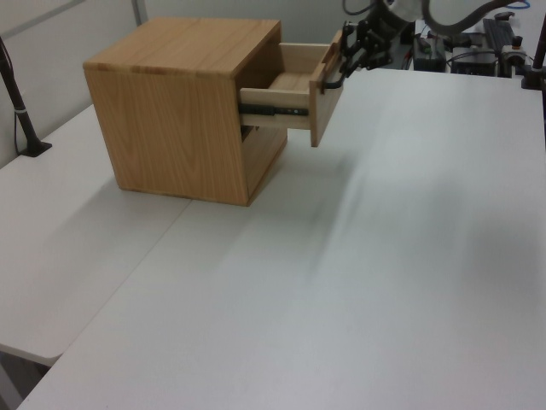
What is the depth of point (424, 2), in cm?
90.7
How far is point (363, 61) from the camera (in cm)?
112.6
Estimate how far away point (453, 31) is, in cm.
89.8
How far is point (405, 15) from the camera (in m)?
1.009
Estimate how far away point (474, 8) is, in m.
0.862
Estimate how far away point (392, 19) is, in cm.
102.8
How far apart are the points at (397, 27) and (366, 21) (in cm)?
6.5
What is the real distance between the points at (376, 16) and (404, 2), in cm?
6.6
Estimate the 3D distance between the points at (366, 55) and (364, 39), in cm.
3.8
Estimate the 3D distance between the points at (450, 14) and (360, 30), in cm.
24.0
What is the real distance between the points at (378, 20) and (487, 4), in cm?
23.5
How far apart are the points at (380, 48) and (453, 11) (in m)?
0.238
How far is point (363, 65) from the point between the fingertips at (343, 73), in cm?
5.2
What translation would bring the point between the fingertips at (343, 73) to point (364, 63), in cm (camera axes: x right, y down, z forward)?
4.2, -1.2, -3.4
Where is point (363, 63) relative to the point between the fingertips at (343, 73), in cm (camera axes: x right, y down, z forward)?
3.9, -1.0, -3.9
